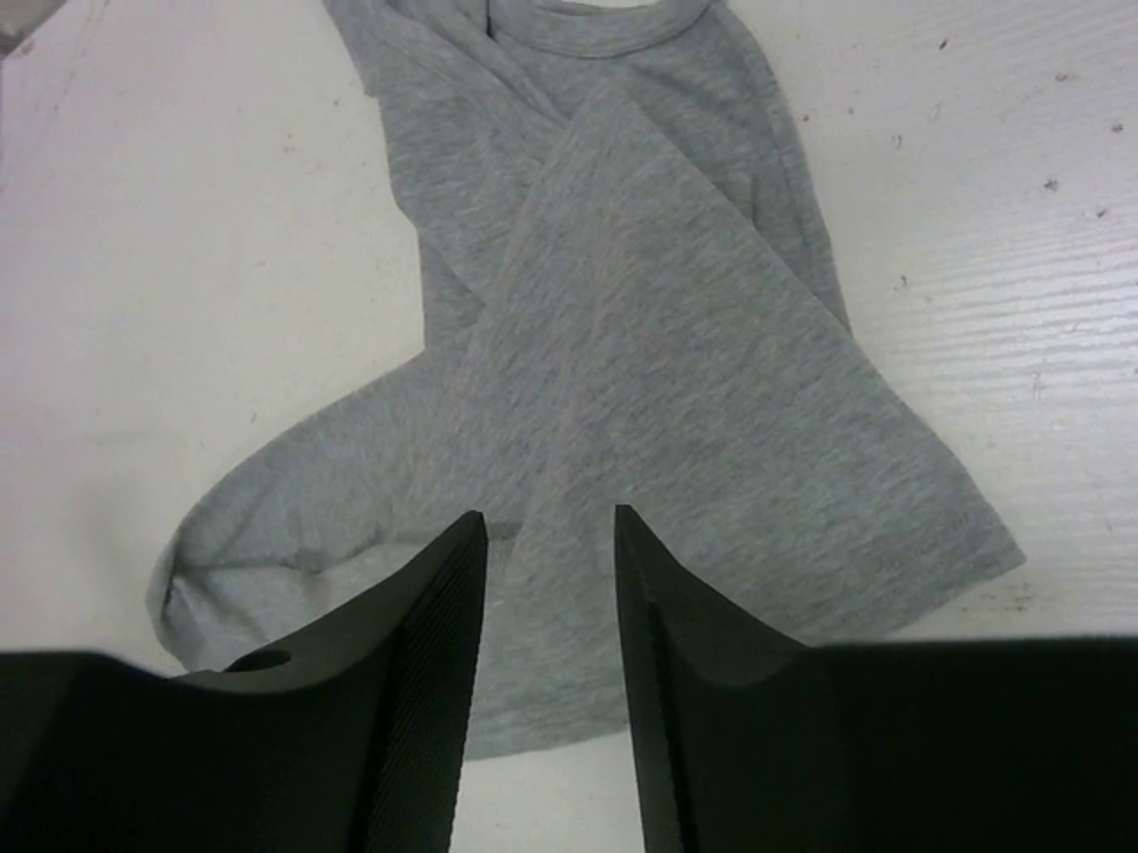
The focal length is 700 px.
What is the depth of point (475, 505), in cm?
29.4
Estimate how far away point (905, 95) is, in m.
0.212
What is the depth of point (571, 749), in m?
0.266
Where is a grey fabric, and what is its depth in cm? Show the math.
Location: (642, 345)
Edge pixels: (534, 748), (748, 34)
Span in pixels = sqrt((748 - 534)^2 + (748 - 34)^2) = 745 px
True span: about 27.4 cm
Distance = focal length * true span / span in pixels = 700 * 27.4 / 745 = 25.7 cm
